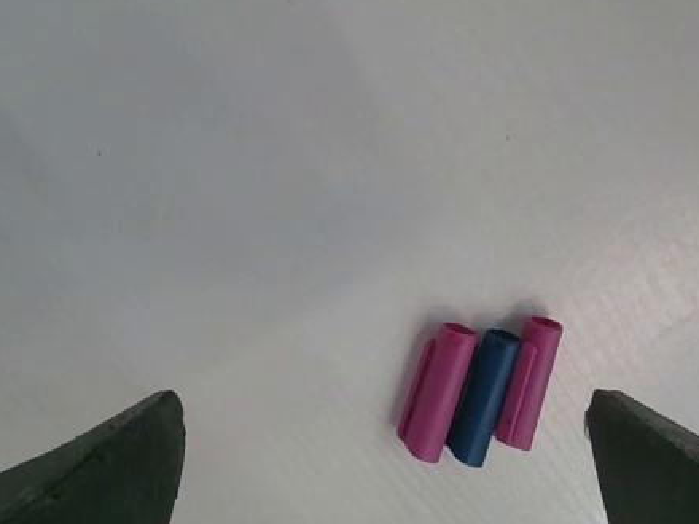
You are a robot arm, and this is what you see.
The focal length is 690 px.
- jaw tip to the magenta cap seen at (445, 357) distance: 5.1 cm.
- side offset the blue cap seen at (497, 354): 3.1 cm to the right.
